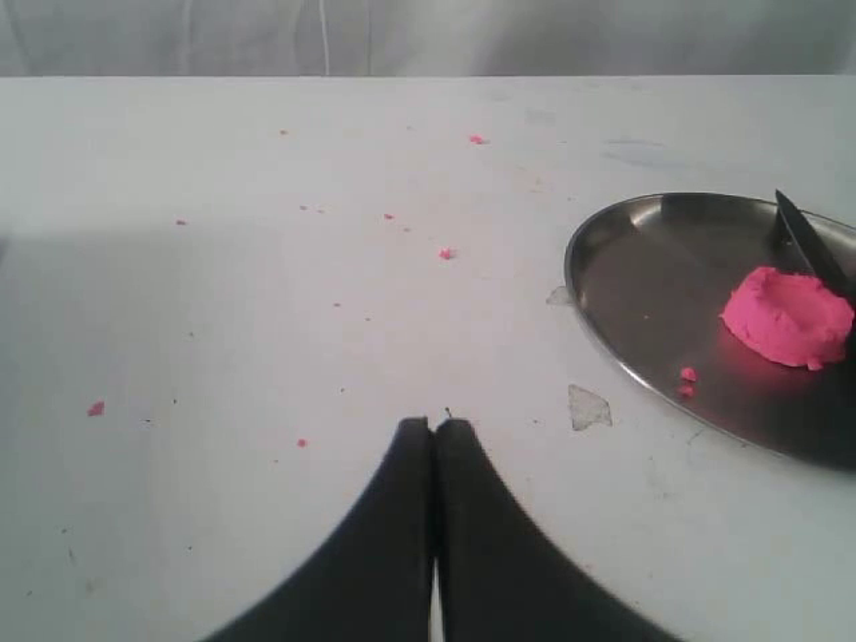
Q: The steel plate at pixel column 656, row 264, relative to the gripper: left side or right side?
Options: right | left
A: right
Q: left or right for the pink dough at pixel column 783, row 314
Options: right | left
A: right
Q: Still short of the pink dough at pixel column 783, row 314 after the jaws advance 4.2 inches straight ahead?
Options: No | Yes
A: Yes
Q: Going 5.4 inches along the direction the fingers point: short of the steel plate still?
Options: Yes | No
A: Yes
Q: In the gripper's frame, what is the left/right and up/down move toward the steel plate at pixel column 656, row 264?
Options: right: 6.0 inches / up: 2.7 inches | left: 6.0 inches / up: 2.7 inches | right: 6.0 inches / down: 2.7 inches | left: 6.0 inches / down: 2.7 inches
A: right: 6.0 inches / down: 2.7 inches
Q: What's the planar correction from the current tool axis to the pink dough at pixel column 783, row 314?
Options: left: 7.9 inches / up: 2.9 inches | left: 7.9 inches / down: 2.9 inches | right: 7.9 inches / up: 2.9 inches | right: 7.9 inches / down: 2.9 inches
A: right: 7.9 inches / down: 2.9 inches
